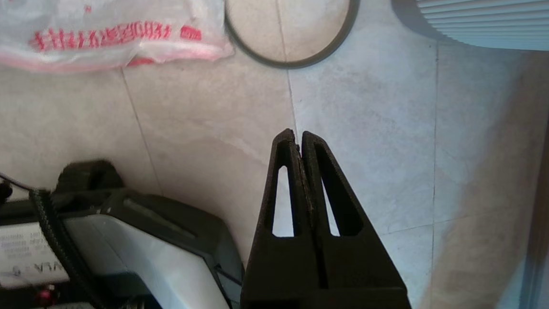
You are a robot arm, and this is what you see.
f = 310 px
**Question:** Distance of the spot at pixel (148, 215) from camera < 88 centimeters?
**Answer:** yes

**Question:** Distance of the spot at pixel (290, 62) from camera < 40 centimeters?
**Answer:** no

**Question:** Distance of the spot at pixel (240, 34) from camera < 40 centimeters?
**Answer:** no

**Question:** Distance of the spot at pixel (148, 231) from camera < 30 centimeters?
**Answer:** no

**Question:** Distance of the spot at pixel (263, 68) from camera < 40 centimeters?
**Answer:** no

